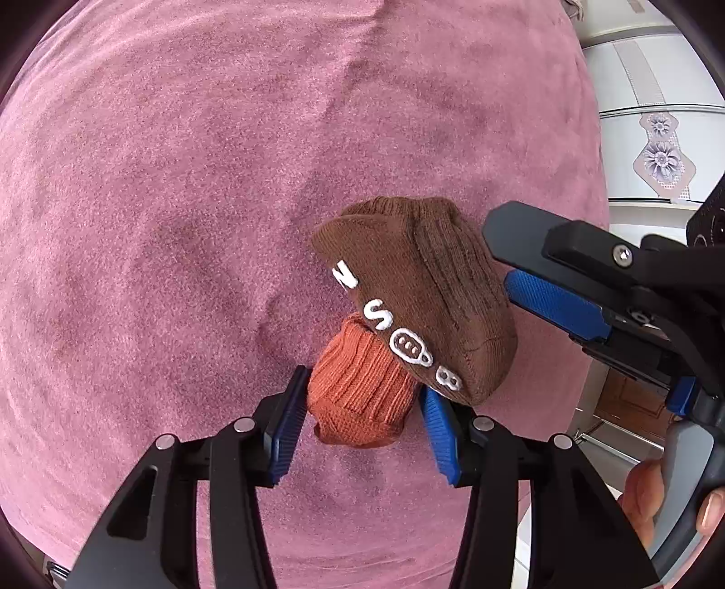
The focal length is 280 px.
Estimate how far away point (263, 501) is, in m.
0.11
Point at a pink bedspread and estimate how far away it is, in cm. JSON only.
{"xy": [181, 204], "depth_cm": 8.3}
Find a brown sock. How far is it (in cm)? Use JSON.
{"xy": [422, 290], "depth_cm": 8.7}
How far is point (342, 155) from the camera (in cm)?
10.3
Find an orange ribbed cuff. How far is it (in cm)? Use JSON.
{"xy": [363, 399], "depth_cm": 9.2}
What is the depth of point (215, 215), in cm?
8.9
